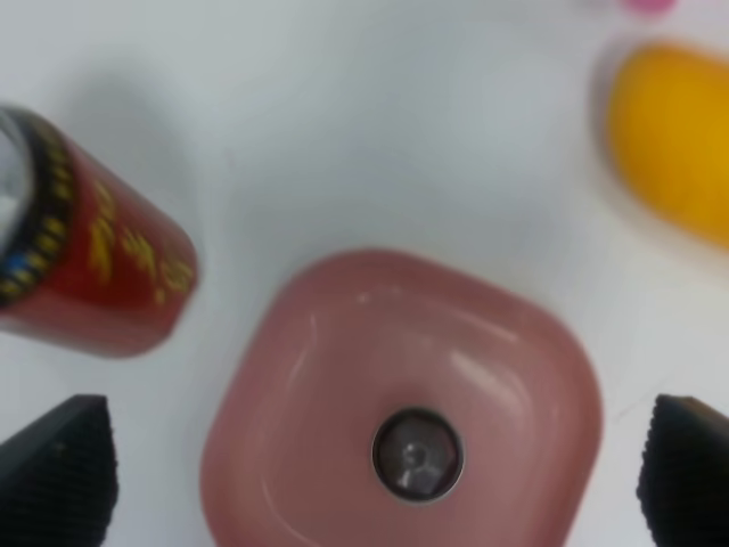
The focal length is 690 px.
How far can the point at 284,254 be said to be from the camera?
0.288 metres

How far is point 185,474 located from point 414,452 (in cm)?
9.1

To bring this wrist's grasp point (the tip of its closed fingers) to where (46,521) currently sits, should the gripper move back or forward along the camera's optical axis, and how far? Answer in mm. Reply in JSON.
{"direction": "back", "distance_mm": 24}

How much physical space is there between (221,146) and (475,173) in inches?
4.32

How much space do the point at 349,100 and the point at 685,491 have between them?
22.6 centimetres

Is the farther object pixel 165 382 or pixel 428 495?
pixel 165 382

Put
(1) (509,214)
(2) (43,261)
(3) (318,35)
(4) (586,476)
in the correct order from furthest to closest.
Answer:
1. (3) (318,35)
2. (1) (509,214)
3. (4) (586,476)
4. (2) (43,261)

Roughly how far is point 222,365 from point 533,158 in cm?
15.1

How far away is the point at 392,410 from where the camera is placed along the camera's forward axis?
10.58 inches

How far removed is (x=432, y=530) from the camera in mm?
258

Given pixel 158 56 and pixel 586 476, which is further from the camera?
pixel 158 56

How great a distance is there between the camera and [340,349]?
27.6 cm

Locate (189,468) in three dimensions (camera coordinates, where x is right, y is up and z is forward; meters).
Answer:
(-0.070, -0.076, 0.274)

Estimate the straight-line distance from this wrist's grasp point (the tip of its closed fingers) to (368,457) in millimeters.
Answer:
151

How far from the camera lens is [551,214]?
278 mm

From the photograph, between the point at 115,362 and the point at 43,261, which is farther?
the point at 115,362

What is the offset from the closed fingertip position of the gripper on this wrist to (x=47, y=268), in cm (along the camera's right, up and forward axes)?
(-9.2, 3.1, 7.7)

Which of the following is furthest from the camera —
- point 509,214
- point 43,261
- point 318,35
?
point 318,35

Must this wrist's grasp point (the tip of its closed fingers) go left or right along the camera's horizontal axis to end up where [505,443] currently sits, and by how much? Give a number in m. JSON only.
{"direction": "right", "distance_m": 0.049}

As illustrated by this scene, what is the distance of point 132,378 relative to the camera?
0.285 meters

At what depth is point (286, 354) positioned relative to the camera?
0.276 m

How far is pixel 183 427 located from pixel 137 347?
37mm

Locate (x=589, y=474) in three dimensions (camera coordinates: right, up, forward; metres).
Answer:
(0.081, -0.073, 0.256)

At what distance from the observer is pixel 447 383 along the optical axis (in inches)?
10.57

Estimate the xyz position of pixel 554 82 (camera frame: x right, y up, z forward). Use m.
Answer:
(0.078, 0.079, 0.290)

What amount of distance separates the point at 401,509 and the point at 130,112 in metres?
0.205

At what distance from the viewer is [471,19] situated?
301 millimetres
